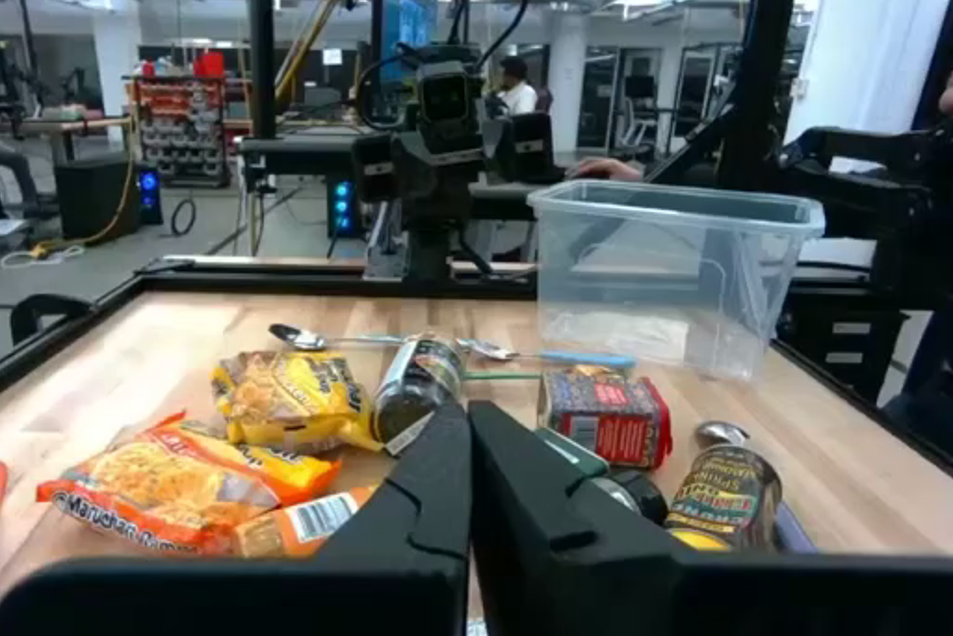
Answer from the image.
Question: Now find how far the yellow bag at (292, 400) is from the orange ramen noodle packet at (151, 491). Answer in inches. Tell me briefly.
Answer: Best guess: 4 in.

Question: From the camera's point of view, is the orange ramen noodle packet at (151, 491) or the yellow bag at (292, 400) farther away? Tell me briefly.
Answer: The yellow bag, I'd say.

Question: how wide would u say the yellow bag at (292, 400) is
Answer in inches. Tell me briefly.
Answer: Something like 4 in.

